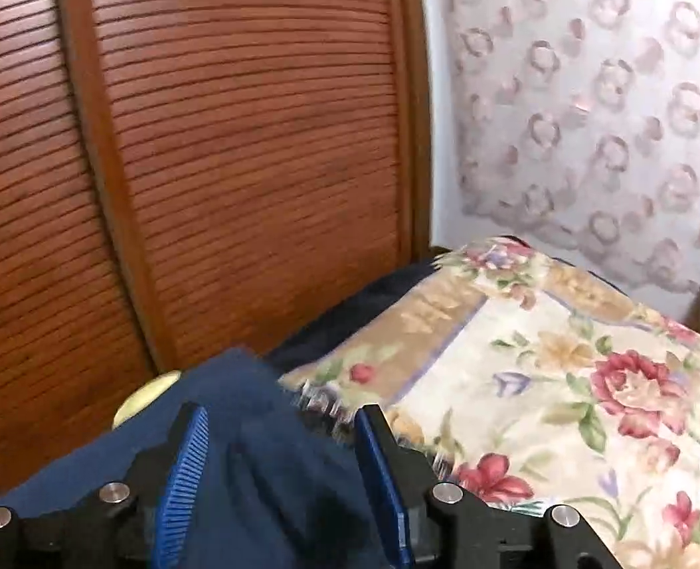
Would you say the spot at (80,130) sits under 22 centimeters away from the camera? Reply YES or NO. -> NO
How much distance separates the camera from the spot at (71,199)? Measure in cm. Leave out the unit. -> 50.8
Which is nearer to the camera, would you say: the spot at (62,37) or the spot at (12,360)? -> spot at (62,37)
